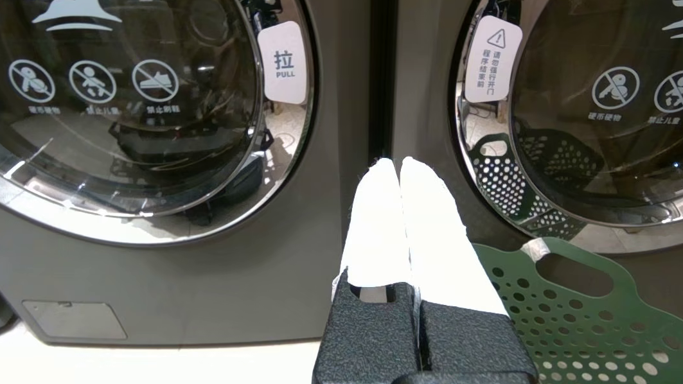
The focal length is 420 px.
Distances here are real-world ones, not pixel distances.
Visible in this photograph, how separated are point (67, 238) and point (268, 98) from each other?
0.41 m

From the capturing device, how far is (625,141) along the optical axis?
21.08 inches

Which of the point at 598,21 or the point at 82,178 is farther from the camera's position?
the point at 82,178

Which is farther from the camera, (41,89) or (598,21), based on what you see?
(41,89)

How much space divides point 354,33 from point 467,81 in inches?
5.81

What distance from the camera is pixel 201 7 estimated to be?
0.48m

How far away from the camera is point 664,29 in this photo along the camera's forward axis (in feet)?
1.48

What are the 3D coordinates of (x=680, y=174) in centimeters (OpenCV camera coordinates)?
(47.8, -2.4, 56.7)

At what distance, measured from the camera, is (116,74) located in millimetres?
525

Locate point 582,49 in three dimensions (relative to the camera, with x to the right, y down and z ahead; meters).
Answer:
(0.276, -0.164, 0.466)

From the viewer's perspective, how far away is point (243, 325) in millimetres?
814

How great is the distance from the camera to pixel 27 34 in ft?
1.65

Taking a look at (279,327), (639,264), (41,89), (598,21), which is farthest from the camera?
(279,327)

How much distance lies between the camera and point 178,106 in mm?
553

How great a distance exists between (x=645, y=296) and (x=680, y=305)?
0.10m

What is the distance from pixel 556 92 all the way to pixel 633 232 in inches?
10.77

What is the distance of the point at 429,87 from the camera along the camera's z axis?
1.681 feet

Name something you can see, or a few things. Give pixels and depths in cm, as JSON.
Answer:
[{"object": "green basket", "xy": [599, 341], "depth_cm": 60.7}]
